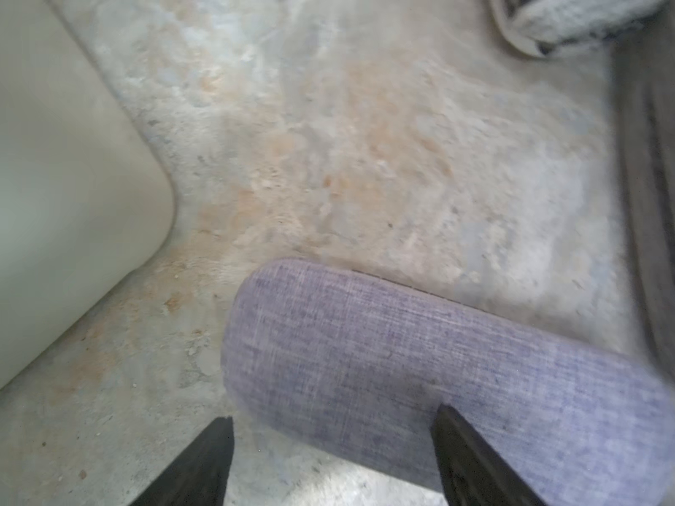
* **the spot at pixel (280, 232) to the lilac case at pixel (444, 351) dist:** 8.2cm
* **range the spot at pixel (607, 268) to the spot at pixel (638, 46):** 8.6cm
* **spatial distance the spot at pixel (666, 268) to the spot at pixel (113, 40):** 25.8cm
* **Distance (the spot at pixel (191, 352), the spot at pixel (466, 238)):** 13.1cm
* **distance camera to the spot at pixel (113, 40):** 14.6cm
* **depth order the lilac case at pixel (444, 351) vs the spot at pixel (466, 238) - farther:** The spot at pixel (466, 238)
* **distance camera to the spot at pixel (666, 268):** 10.3cm
* **depth of the spot at pixel (607, 268):** 11.8cm
